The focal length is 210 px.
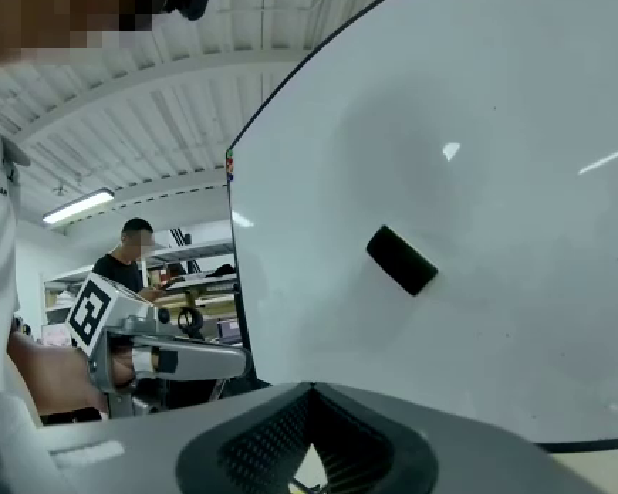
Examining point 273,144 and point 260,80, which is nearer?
point 273,144

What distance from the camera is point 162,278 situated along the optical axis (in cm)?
221.0

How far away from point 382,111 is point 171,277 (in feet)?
8.872

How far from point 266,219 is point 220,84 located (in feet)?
5.565

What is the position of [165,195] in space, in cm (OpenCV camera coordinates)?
(-199.8, -76.5, 270.1)

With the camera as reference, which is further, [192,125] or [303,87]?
[192,125]

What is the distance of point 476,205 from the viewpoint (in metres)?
0.257

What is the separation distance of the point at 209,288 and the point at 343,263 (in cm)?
241.7

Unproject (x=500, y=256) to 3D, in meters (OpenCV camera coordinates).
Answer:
(0.258, 0.005, 0.230)

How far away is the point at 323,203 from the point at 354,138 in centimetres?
14.9

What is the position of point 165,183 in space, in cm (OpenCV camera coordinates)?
(-190.1, -88.0, 255.9)

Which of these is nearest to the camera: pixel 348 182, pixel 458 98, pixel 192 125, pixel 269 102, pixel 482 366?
pixel 482 366

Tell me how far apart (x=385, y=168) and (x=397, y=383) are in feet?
1.275

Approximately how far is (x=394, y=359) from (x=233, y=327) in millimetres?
2253

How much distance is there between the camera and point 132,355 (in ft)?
0.505

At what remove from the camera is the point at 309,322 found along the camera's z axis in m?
0.484

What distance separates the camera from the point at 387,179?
36.0 centimetres

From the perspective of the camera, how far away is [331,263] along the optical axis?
44.1cm

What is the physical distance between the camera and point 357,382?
379mm

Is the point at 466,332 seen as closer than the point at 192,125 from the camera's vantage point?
Yes

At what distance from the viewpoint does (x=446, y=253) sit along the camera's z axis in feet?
0.932

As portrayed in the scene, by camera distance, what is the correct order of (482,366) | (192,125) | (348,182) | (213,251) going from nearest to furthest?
(482,366)
(348,182)
(192,125)
(213,251)

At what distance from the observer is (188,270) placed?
4.388 meters
